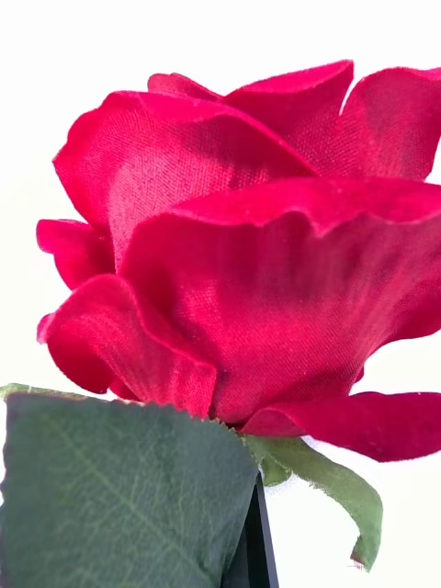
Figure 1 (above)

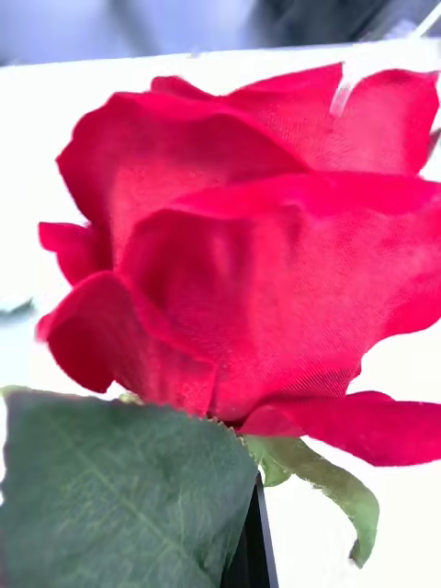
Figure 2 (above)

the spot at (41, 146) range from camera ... 0.368 meters
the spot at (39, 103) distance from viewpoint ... 0.384 meters
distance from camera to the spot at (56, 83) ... 0.400 meters
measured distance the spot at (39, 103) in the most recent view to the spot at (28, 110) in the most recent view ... 0.018 meters
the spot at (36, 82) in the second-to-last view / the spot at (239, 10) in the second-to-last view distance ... 0.082 meters
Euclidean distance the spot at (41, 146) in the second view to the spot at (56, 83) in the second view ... 0.091 meters
